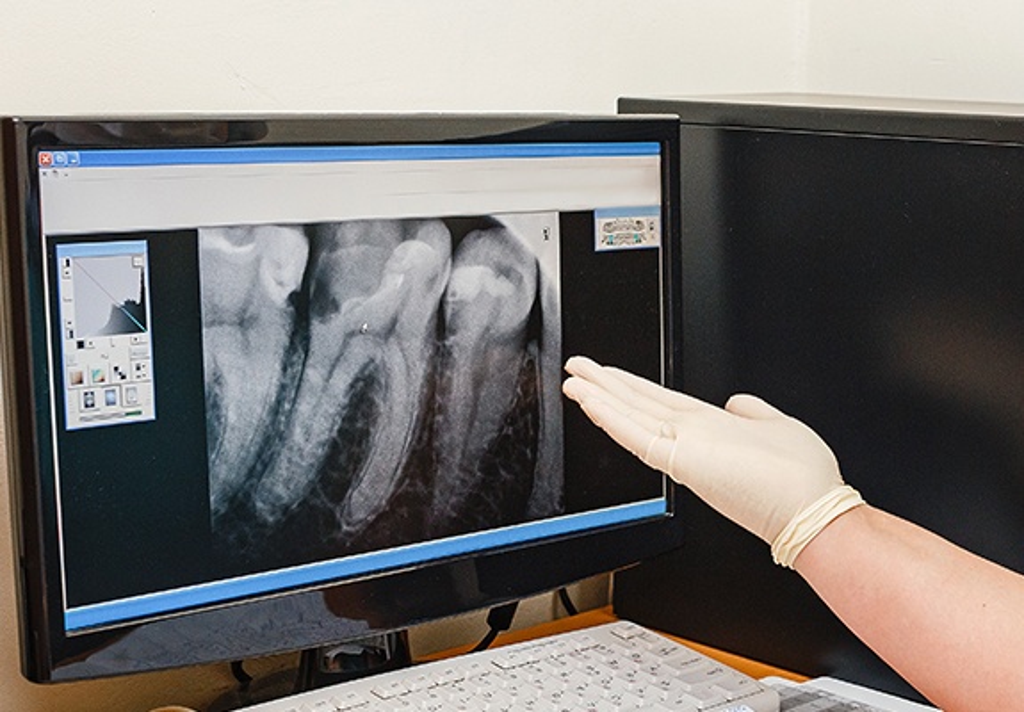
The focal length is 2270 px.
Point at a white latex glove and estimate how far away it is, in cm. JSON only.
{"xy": [723, 453], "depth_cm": 137.9}
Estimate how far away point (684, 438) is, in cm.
138.5
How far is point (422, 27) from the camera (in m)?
1.703
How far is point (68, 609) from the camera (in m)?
1.369
